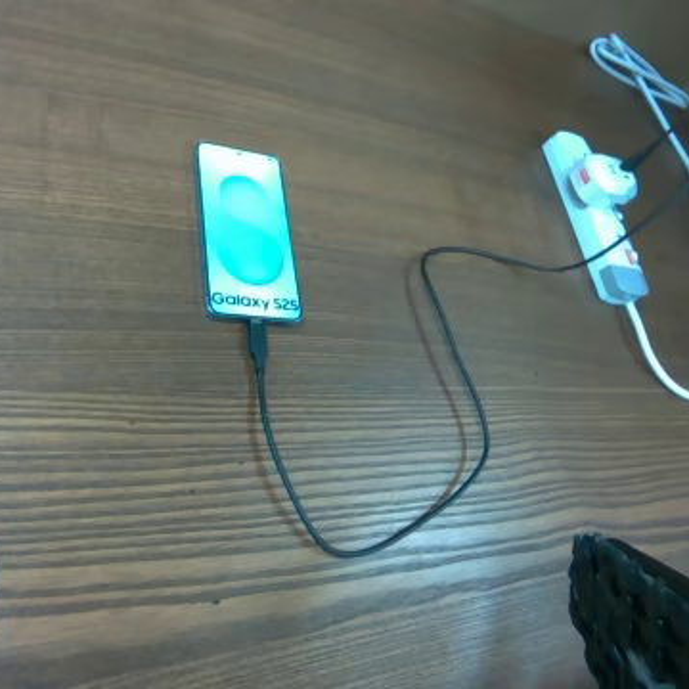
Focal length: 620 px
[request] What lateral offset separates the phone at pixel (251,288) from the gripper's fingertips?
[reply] 1.1 inches to the left
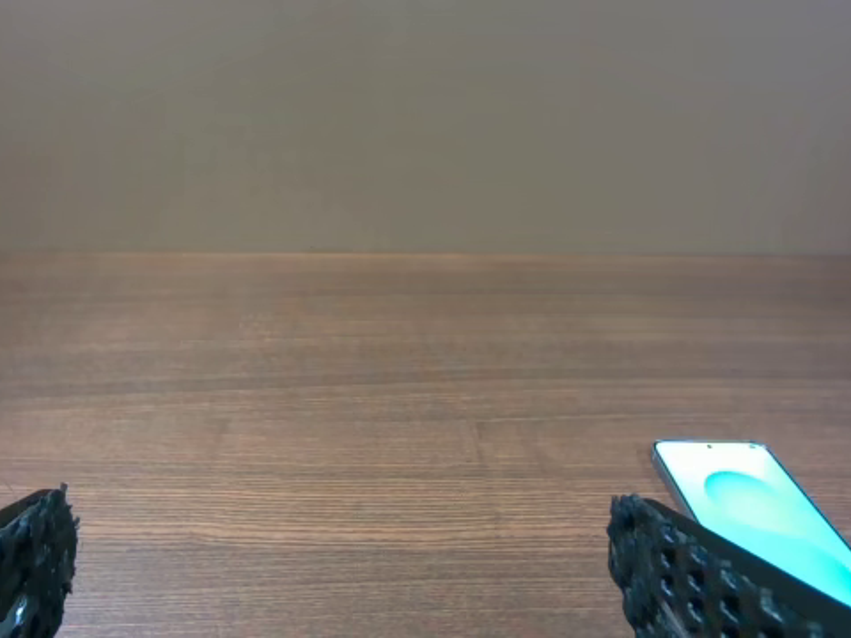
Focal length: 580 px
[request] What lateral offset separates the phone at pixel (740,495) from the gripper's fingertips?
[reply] 8.5 inches to the right
